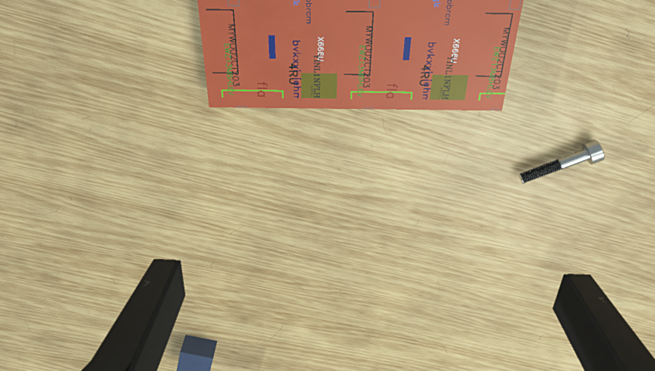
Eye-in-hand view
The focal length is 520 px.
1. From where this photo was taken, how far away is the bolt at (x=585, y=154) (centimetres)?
Around 42.1 centimetres.
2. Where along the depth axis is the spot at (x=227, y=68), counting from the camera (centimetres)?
Around 37.9 centimetres.
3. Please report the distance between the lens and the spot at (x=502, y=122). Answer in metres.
Around 0.421 metres.
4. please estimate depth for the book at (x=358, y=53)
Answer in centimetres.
Around 37.3 centimetres.
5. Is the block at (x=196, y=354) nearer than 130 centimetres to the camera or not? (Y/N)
Y.
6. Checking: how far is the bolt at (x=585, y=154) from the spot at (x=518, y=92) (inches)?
Around 3.1 inches.
